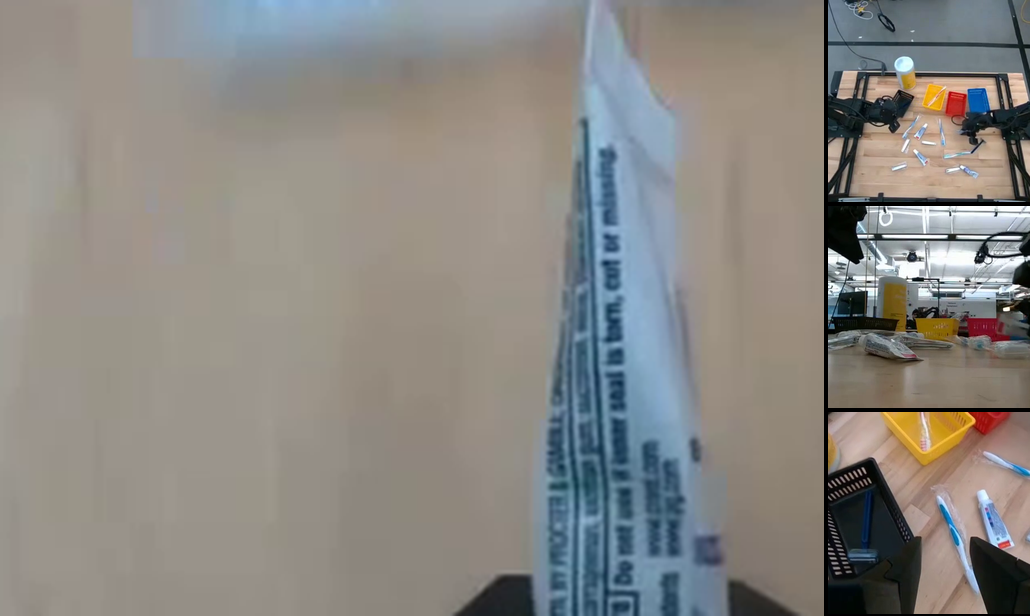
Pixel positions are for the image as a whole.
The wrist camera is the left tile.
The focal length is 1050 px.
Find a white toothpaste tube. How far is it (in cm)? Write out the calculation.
Location: (621, 466)
Edges: (537, 498), (713, 498)
Span in pixels = 713 - 537 = 176 px
Physical span ≈ 1.5 cm
Depth = focal length · physical span / span in pixels = 1050 · 1.5 / 176 = 8.9 cm
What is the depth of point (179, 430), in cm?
15.1
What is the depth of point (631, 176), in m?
0.095
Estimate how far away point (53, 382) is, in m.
0.156
